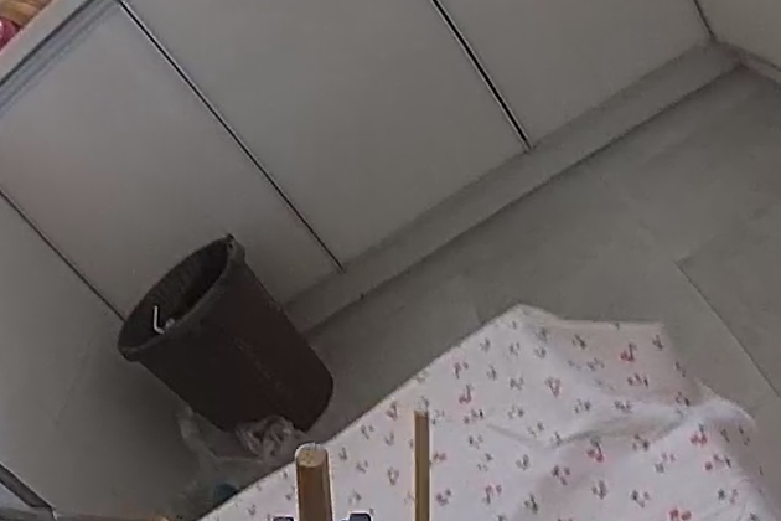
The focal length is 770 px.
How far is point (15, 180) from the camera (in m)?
1.270
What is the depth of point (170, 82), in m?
1.185
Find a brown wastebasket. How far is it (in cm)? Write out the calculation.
Pixel: (207, 328)
Edges: (175, 392), (285, 316)
Size in the image = √((285 - 175)² + (392 - 316)²) = 134 px
Real size ≈ 21.3 cm
Distance = focal length · real size / size in the image = 770 · 21.3 / 134 = 122.4 cm
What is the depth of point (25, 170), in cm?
126.1
